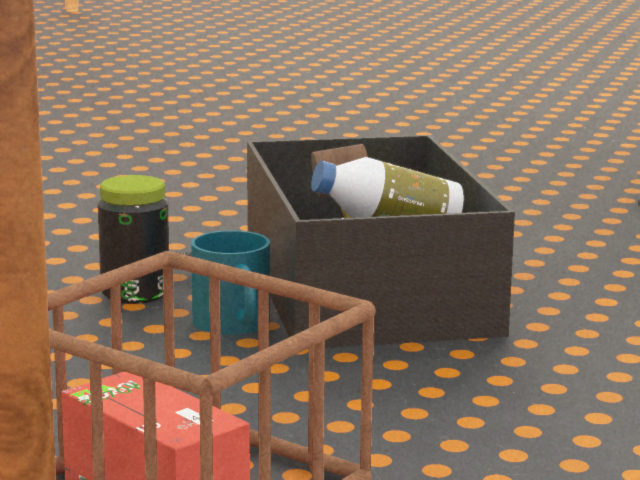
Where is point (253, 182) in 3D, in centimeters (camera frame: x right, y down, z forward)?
(-6.9, -6.0, 158.9)

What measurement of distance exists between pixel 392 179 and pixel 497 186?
490mm

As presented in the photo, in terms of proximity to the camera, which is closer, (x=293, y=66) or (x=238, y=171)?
(x=238, y=171)

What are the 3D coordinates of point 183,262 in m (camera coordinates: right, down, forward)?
(-0.104, 0.017, 1.170)

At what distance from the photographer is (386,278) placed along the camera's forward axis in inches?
54.07

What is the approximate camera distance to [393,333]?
1391 mm

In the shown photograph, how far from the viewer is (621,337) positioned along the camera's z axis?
1.415 m

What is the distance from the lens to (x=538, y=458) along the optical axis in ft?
3.829

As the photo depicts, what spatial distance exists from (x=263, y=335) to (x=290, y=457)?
95mm

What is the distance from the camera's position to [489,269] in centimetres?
139.0

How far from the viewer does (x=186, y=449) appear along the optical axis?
1.008 m

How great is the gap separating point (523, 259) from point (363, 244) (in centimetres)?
32.8

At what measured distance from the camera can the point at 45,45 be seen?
9.243 feet

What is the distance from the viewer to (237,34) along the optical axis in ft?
9.681

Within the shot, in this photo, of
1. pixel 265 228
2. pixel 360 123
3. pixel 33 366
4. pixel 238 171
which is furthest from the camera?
pixel 360 123

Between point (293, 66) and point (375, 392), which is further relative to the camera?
point (293, 66)

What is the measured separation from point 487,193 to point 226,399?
342 mm
